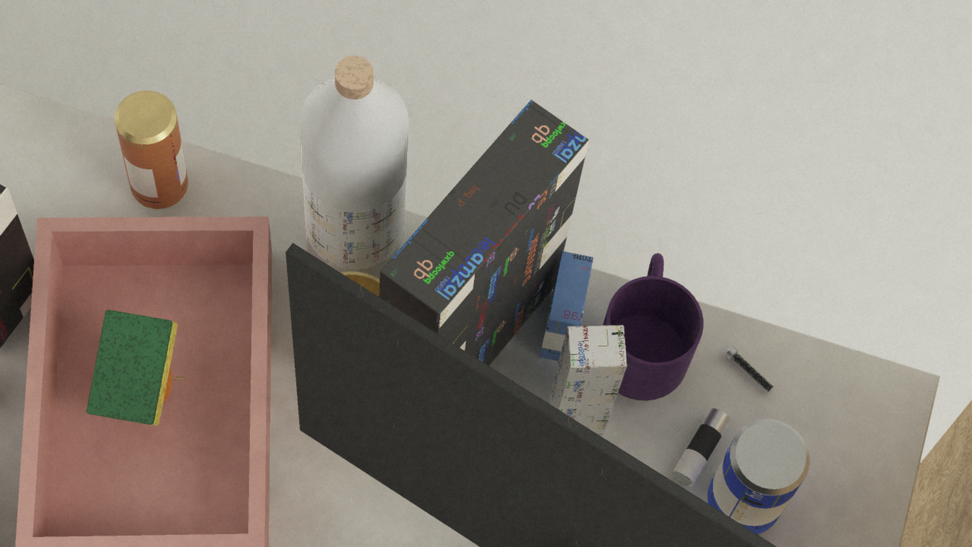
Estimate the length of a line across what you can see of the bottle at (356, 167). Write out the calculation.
Physical size: about 8.5 cm
Endpoints: (302, 167), (406, 167)
Size in pixels = 406 - 302 = 104 px
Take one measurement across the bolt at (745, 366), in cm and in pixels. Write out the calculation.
Physical size: about 5.3 cm
Endpoints: (728, 349), (770, 391)
Size in pixels = sqrt((770 - 728)^2 + (391 - 349)^2) = 59 px
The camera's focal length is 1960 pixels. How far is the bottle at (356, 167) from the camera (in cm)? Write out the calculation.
Depth = focal length * physical size / size in pixels = 1960 * 8.5 / 104 = 160.2 cm
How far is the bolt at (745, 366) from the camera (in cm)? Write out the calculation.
Depth = focal length * physical size / size in pixels = 1960 * 5.3 / 59 = 176.1 cm
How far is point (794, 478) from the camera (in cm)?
159.2
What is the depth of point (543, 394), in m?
1.74
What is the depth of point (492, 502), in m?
1.43
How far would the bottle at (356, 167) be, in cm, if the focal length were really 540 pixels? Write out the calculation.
Depth = focal length * physical size / size in pixels = 540 * 8.5 / 104 = 44.1 cm
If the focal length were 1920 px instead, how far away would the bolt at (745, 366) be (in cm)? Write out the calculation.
Depth = focal length * physical size / size in pixels = 1920 * 5.3 / 59 = 172.5 cm
